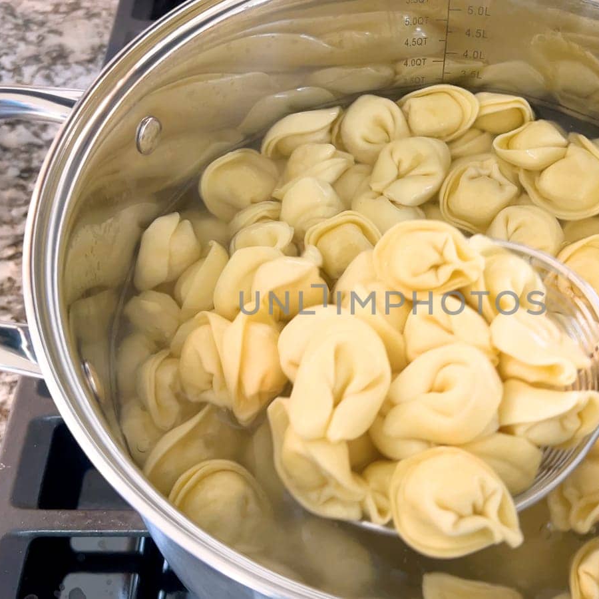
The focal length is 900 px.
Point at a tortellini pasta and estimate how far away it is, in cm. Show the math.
Pixel: (451, 504)
Opposite edges: (390, 481), (522, 533)
Span in pixels = sqrt((522 - 390)^2 + (533 - 481)^2) = 142 px
Physical span ≈ 3.5 cm
Distance = focal length * physical span / span in pixels = 900 * 3.5 / 142 = 22.2 cm
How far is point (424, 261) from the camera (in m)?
0.252
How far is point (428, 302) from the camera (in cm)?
25.0
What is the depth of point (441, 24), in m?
0.307
